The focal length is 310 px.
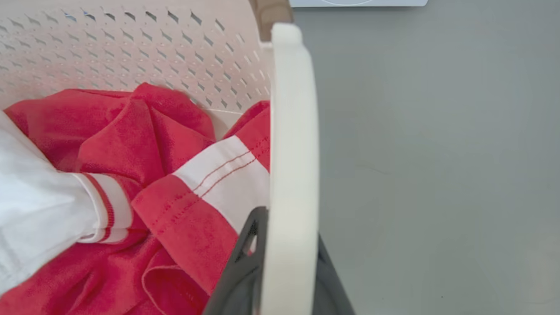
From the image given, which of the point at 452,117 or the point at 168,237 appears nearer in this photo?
the point at 168,237

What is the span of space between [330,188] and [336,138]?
0.121ft

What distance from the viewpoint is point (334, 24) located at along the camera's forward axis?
0.776 feet

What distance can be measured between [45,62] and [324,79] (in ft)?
0.593

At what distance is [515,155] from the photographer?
202 mm

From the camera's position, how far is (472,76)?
0.216 meters

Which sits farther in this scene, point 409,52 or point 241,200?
point 409,52

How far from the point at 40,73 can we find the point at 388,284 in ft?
0.860

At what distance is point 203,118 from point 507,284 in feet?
0.721

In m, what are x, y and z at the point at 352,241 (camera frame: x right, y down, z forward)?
(0.050, 0.058, 0.212)

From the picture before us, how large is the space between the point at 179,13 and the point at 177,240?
0.096 meters

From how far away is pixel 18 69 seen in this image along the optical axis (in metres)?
0.183

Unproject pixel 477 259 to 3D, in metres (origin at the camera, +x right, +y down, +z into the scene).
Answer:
(0.128, 0.066, 0.198)

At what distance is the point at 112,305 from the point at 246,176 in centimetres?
8.5

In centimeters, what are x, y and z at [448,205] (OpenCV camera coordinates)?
(11.2, 3.2, 20.6)

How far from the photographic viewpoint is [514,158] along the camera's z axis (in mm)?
202

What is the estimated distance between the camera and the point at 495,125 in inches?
8.18

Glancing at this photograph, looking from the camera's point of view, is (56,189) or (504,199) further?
(504,199)

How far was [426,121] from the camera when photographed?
0.707 ft

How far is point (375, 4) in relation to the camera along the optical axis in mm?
228

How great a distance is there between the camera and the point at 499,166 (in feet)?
0.667
